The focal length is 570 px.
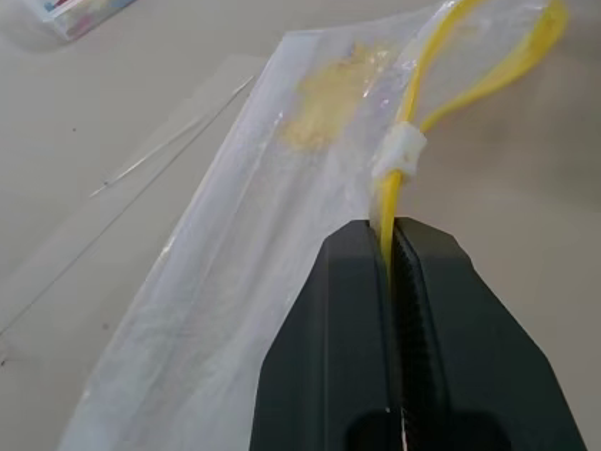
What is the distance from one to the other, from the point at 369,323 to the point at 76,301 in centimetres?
17.3

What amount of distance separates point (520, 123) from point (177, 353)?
14.0 cm

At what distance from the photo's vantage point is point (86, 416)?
177 mm

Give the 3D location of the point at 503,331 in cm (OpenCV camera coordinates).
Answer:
(2.4, 1.3, 6.6)

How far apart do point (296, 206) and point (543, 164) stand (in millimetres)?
86

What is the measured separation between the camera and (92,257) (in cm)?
22.7

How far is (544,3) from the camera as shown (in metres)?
0.220

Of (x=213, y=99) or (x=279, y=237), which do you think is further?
(x=213, y=99)

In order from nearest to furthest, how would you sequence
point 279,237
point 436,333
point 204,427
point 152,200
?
1. point 436,333
2. point 204,427
3. point 279,237
4. point 152,200

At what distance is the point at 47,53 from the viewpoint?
38.3 centimetres

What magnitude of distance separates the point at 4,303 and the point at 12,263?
0.071 feet

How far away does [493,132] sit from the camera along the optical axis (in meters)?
0.197

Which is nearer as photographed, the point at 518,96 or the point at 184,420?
the point at 184,420

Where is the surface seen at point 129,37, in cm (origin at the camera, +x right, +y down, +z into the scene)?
(-10.8, -12.0, 35.7)

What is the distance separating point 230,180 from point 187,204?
0.019 m

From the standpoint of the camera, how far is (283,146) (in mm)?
229

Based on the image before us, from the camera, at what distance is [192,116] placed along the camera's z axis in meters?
0.268

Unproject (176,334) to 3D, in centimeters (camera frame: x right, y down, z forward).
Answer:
(-3.9, 3.5, 18.5)

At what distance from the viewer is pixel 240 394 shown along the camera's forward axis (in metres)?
0.163

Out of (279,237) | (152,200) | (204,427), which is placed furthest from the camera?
(152,200)

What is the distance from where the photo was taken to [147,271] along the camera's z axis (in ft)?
0.690

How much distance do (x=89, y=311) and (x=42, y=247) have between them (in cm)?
5.4

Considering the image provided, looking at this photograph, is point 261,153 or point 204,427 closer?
point 204,427
